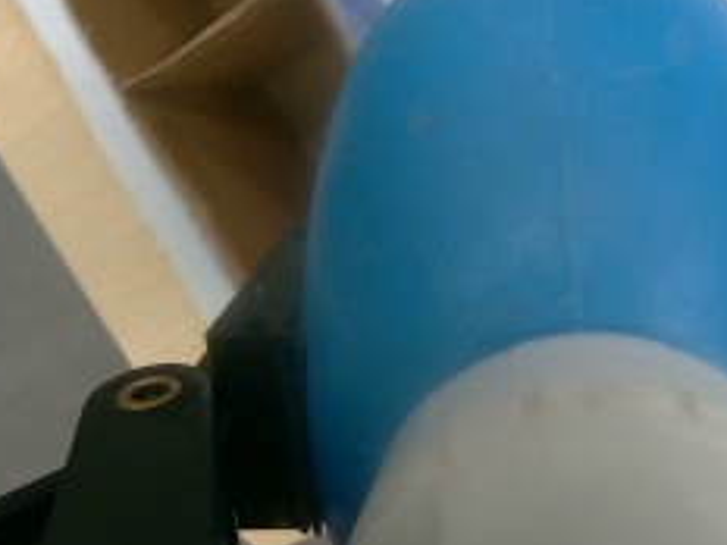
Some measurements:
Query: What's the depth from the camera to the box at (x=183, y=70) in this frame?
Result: Roughly 0.313 meters.
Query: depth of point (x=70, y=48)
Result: Roughly 0.496 meters.
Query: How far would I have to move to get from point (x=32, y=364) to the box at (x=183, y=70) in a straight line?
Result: Roughly 1.231 meters.
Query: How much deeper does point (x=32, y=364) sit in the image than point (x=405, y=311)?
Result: Roughly 1.318 meters.
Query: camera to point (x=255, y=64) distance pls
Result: Roughly 0.374 meters.
